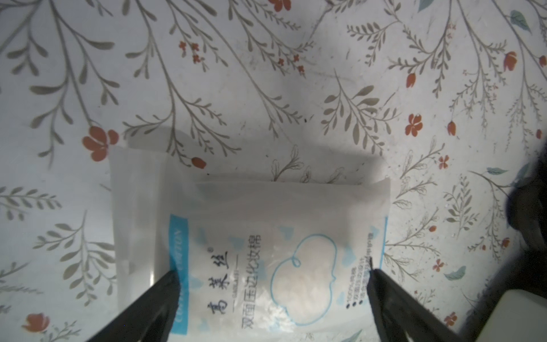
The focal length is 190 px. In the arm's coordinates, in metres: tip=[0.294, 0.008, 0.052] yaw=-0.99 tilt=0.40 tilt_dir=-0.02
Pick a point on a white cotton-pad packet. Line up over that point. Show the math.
White cotton-pad packet: at (266, 231)
Going straight down, the gripper lands at: (269, 274)
Offset right in the image ≈ -0.002 m
Offset up in the image ≈ 0.021 m
Image right, in the arm's axes = (cos(yaw), sin(yaw)) = (cos(-0.99), sin(-0.99)) = (0.549, -0.836)
Image up, in the arm's axes = (-sin(yaw), cos(yaw)) = (0.836, 0.549)
Move = offset right * image right + offset up * image up = -0.002 * (0.549, -0.836) + 0.021 * (0.836, 0.549) = (0.016, 0.013) m
Goal = tip + move = (0.294, 0.008) + (0.016, 0.013) = (0.310, 0.021) m
Distance to move = sqrt(0.016^2 + 0.013^2) = 0.021 m
Lined up already (within 0.02 m)? 0.021 >= 0.02, so no
